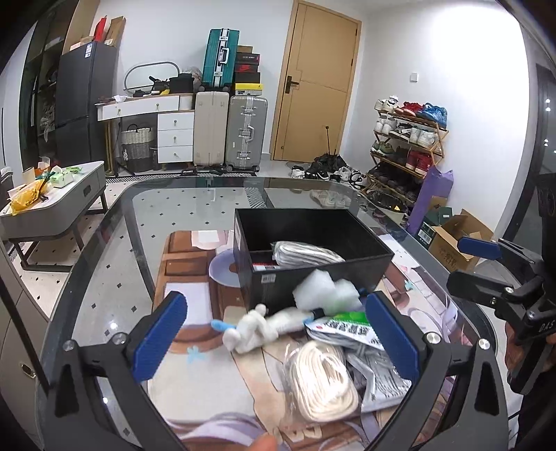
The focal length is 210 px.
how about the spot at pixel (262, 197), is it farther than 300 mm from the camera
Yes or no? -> Yes.
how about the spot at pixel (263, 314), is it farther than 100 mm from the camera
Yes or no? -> Yes.
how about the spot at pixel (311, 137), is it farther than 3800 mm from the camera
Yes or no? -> No.
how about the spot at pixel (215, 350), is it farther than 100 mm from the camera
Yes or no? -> Yes.
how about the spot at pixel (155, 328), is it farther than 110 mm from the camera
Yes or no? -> No.
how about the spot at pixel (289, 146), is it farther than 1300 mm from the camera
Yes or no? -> Yes.
